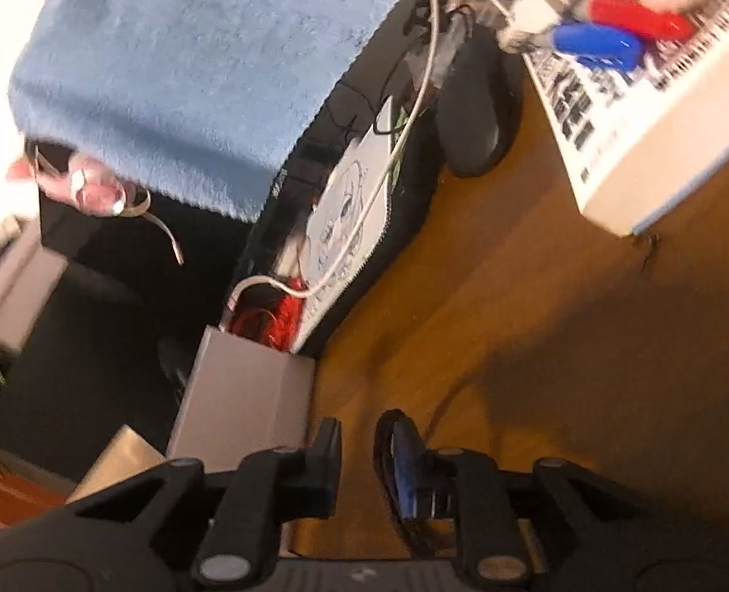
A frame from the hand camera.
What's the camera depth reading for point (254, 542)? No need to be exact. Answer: roughly 60 millimeters
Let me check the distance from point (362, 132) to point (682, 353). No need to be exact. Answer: roughly 477 millimeters
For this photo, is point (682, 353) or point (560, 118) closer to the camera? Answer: point (682, 353)
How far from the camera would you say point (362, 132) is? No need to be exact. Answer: roughly 523 millimeters
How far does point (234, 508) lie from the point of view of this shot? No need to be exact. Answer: roughly 71 millimeters
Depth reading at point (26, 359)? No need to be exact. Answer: roughly 568 millimeters
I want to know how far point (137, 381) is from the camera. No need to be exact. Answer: roughly 634 millimeters
